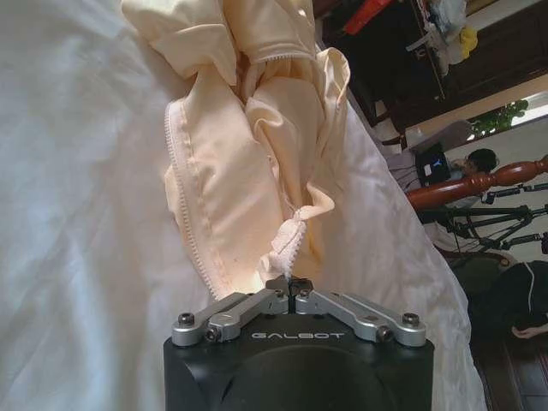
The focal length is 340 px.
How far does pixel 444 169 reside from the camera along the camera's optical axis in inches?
103.07

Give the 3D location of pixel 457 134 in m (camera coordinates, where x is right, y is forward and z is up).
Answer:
(1.554, 2.773, 0.614)

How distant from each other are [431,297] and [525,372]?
211.6 cm

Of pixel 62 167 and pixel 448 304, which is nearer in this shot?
pixel 62 167

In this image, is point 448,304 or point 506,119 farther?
point 506,119

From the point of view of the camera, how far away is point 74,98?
0.238m

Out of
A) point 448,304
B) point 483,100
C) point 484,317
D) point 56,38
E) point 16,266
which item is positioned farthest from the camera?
point 483,100

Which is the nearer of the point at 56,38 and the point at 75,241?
the point at 75,241

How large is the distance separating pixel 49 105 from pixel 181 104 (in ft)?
0.349

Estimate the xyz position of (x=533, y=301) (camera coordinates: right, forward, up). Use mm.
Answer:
(1962, 2490, -705)

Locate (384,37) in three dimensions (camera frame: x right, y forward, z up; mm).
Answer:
(1103, 3221, 1650)

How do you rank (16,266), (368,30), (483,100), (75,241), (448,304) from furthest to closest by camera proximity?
(483,100), (368,30), (448,304), (75,241), (16,266)

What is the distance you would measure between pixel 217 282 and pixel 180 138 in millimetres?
127

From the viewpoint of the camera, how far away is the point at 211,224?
0.936ft

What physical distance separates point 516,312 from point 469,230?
101.3 centimetres

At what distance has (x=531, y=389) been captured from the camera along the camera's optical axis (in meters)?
2.268

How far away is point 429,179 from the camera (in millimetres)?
2708

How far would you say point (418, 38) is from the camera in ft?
9.723

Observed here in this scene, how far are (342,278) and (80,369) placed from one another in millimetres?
384

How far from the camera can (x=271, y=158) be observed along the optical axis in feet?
1.022

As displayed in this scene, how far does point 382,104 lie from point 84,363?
4.502 m

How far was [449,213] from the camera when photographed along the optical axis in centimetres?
205.7

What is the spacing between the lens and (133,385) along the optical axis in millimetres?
209
